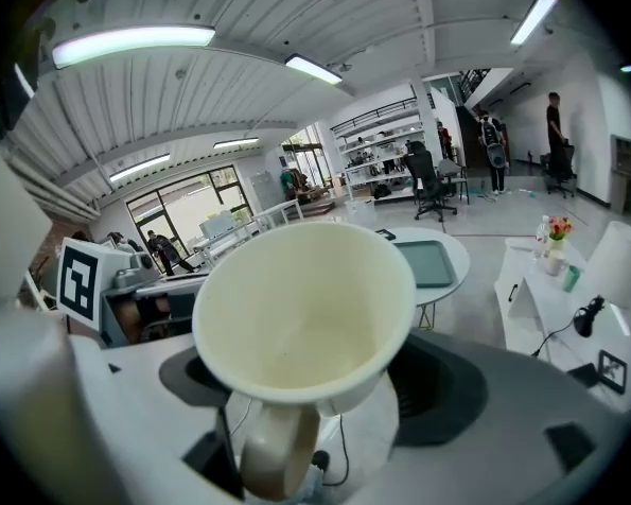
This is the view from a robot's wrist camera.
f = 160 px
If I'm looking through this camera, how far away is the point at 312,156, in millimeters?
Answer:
5472 mm.
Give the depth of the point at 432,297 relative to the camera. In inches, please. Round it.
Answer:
13 in.
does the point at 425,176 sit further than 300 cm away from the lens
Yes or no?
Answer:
No.
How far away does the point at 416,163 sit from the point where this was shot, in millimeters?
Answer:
1782 mm.
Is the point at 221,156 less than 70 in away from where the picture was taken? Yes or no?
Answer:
No.
